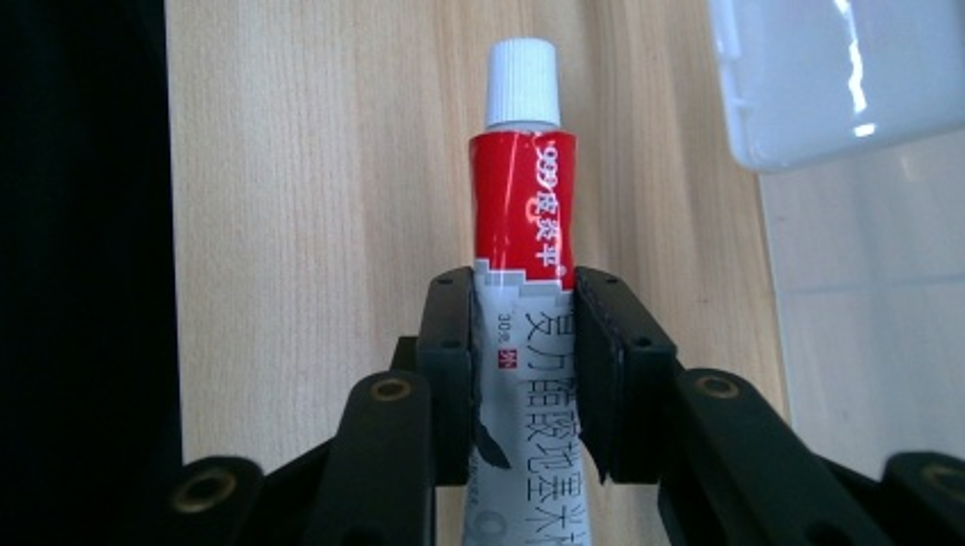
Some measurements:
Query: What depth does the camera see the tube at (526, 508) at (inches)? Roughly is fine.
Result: Roughly 4 in.
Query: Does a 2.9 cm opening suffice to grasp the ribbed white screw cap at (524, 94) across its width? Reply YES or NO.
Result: YES.
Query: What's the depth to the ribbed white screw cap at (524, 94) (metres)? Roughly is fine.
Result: 0.10 m from the camera.
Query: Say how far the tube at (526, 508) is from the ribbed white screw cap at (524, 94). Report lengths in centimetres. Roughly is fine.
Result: I'd say 8 cm.
